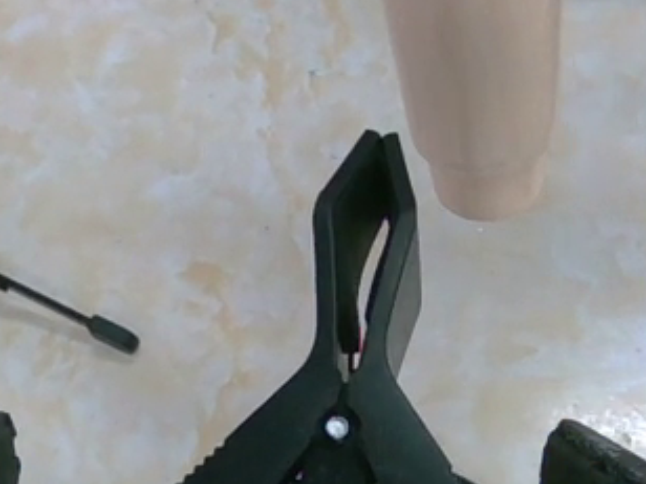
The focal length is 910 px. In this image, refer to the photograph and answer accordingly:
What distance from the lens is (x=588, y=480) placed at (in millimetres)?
125

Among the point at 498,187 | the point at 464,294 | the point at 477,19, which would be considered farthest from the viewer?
the point at 464,294

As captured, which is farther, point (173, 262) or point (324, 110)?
point (324, 110)

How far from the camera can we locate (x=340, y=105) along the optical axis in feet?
1.440

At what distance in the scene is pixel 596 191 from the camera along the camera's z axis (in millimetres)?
402

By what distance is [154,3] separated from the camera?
485 millimetres

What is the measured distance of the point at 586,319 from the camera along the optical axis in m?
0.375

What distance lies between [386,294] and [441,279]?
247 mm

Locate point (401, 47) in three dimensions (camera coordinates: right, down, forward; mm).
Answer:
(14, -35, 172)

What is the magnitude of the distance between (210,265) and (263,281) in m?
0.026

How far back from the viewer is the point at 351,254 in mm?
142

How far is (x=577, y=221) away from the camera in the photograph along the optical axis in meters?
0.396

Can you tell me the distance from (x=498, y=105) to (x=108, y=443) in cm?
25.8

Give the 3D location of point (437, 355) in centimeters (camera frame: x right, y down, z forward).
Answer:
(4.7, 4.7, 37.5)

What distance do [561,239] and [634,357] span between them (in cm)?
5.9

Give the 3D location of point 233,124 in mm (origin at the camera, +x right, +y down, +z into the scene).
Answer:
(-44, -56, 442)

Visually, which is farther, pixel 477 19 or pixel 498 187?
pixel 498 187

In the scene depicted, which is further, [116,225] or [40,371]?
[116,225]

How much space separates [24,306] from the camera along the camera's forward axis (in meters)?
0.409

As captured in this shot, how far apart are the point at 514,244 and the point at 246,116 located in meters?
0.142

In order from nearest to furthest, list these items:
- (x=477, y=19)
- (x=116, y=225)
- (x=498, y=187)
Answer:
(x=477, y=19)
(x=498, y=187)
(x=116, y=225)

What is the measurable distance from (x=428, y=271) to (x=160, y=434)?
5.26 inches

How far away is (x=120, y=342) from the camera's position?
0.380m
